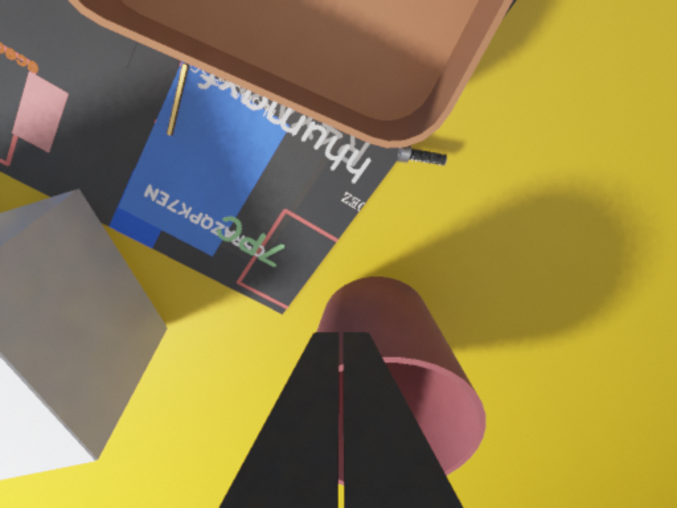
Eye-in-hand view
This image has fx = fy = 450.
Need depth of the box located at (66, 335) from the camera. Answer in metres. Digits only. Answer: 0.199
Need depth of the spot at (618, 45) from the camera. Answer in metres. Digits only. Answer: 0.196
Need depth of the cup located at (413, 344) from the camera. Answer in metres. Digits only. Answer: 0.193
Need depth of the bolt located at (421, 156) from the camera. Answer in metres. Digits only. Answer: 0.213
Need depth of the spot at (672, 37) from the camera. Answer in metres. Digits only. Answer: 0.194
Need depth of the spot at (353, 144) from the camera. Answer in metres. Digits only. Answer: 0.217
